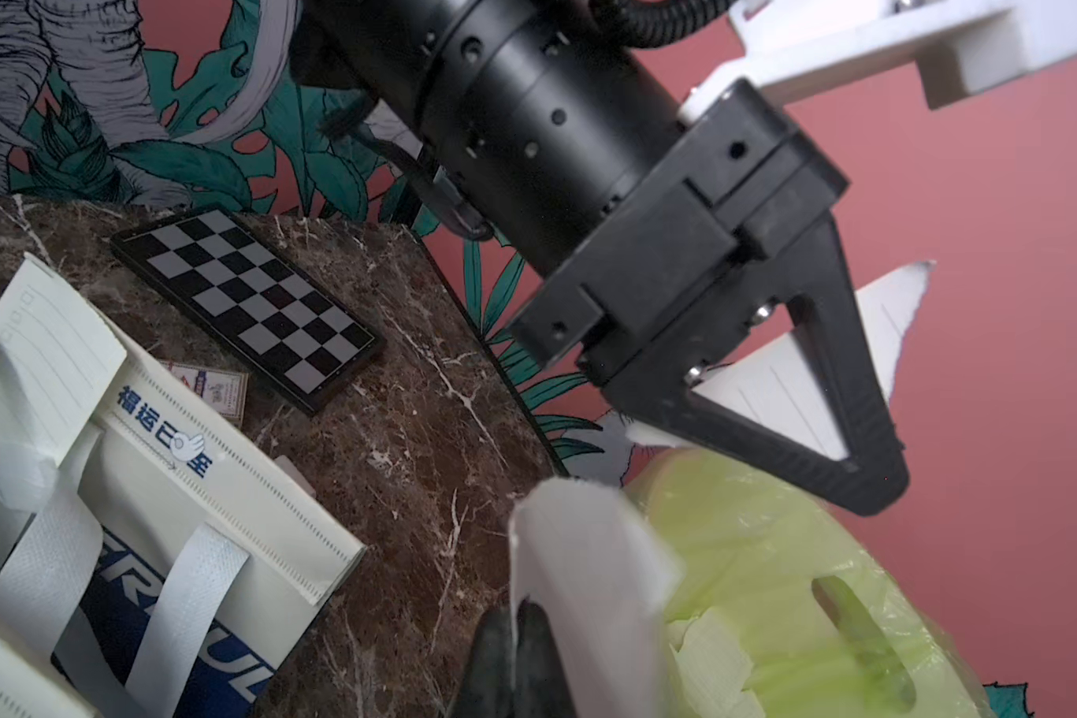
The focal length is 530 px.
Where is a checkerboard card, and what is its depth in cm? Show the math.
Position in the image: (267, 310)
Endpoints: (159, 221), (344, 376)
Apparent size = √((344 − 159)² + (376 − 221)²) = 241 px
Physical size ≈ 27.6 cm
Distance = focal length × physical size / apparent size = 530 × 27.6 / 241 = 60.7 cm
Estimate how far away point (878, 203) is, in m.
0.50
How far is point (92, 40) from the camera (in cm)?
55.5
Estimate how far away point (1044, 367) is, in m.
0.44
